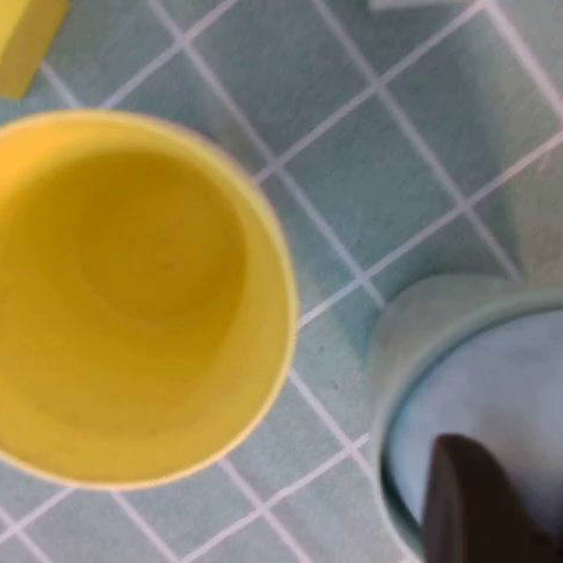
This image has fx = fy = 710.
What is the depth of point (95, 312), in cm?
20.8
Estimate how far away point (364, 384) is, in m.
0.24
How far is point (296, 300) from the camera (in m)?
0.13
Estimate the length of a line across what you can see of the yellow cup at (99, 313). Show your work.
Actual size ≈ 7.2 cm
Endpoints: (99, 112), (99, 487)
Apparent size = 487 - 112 = 375 px
